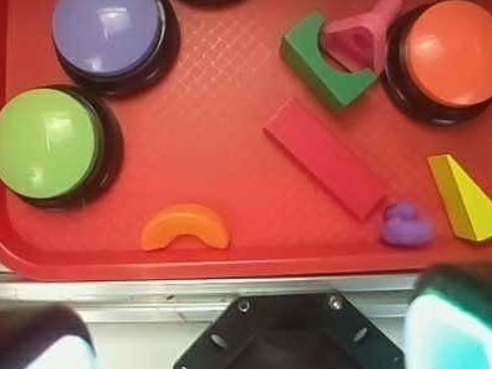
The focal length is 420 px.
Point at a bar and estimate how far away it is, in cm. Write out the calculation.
Pixel: (323, 158)
Edges: (277, 111), (376, 206)
Size in pixels = sqrt((376 - 277)^2 + (206 - 111)^2) = 137 px
Actual size ≈ 9.4 cm
Depth = focal length * actual size / size in pixels = 420 * 9.4 / 137 = 28.8 cm
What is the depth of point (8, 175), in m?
0.26
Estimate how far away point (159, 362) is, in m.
0.29
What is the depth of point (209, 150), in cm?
29.3
